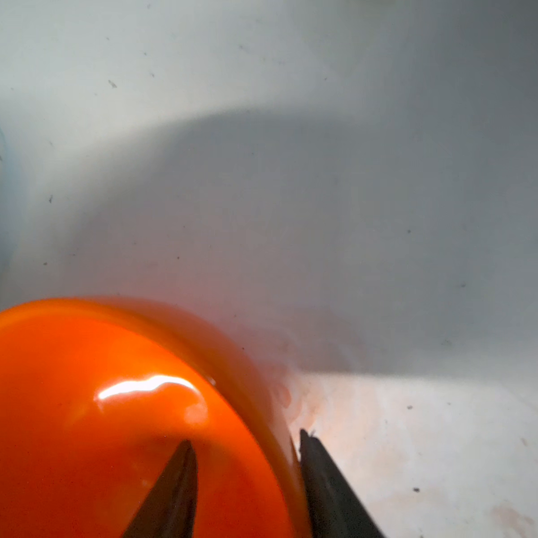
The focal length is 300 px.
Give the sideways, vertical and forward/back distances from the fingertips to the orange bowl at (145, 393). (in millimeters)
Left 37 millimetres; up 0 millimetres; forward 21 millimetres.
